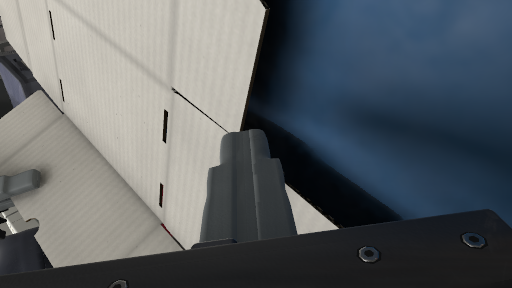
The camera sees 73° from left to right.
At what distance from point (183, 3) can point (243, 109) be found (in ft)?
0.229

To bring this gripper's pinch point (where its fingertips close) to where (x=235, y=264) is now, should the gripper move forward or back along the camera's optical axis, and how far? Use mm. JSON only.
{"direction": "back", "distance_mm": 93}

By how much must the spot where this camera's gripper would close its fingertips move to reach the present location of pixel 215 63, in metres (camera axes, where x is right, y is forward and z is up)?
(-0.018, 0.033, 0.048)

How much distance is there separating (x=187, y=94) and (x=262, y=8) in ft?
0.284

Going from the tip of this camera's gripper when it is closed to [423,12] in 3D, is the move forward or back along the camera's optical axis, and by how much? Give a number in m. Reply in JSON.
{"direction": "back", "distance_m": 0.022}

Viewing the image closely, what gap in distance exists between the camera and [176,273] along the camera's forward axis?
7.1 centimetres

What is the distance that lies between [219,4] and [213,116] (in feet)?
0.216

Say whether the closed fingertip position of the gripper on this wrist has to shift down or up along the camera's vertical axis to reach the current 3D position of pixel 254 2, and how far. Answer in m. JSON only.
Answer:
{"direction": "up", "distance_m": 0.068}

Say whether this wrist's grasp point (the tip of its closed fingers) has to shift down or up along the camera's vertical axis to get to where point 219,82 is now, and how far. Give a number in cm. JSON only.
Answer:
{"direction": "up", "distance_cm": 3.8}

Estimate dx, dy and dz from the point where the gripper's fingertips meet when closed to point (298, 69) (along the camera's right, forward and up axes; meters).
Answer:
(0.029, 0.034, 0.045)

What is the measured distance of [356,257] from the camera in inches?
2.71

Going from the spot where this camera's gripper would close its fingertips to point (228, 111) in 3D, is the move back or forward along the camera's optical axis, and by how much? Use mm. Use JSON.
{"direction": "forward", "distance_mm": 39}

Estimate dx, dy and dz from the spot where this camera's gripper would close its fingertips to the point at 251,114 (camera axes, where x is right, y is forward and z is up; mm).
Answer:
(2, 78, 23)

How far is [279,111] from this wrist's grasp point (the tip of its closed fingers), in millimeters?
66

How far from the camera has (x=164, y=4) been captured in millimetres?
211

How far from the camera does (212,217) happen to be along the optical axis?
4.15 inches

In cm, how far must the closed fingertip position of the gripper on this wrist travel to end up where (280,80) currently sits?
6.5

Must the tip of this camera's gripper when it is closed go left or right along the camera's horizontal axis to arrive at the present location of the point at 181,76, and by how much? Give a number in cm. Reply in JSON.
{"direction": "left", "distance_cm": 4.3}

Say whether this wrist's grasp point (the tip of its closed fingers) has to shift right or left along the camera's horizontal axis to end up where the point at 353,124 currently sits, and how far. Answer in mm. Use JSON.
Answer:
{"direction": "right", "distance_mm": 57}

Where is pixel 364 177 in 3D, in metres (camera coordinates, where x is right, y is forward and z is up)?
(0.062, 0.199, -0.019)
